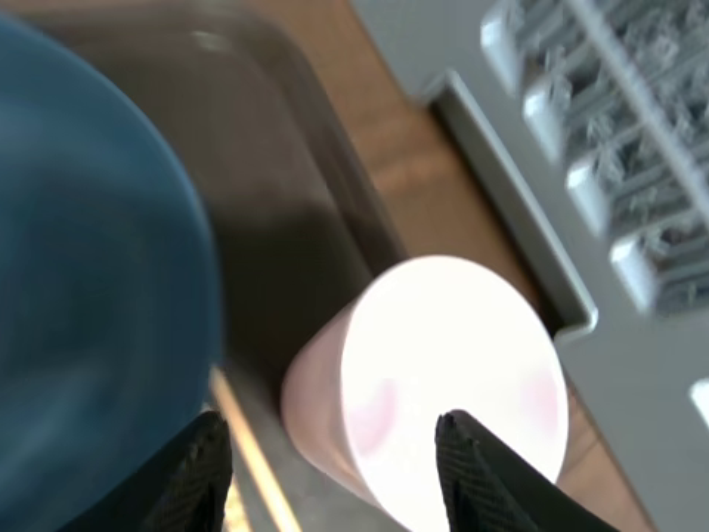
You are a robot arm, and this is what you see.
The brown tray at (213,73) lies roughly 7.6 in from the fingertips.
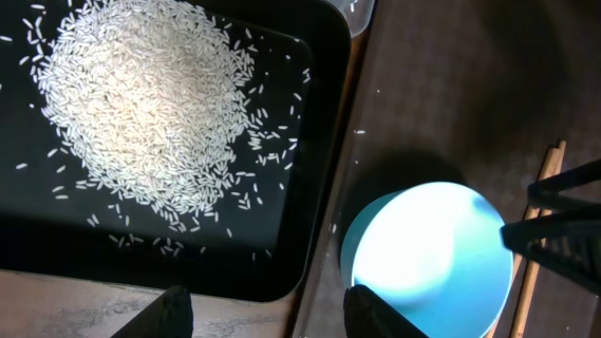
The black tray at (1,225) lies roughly 8.0 in from the fingertips.
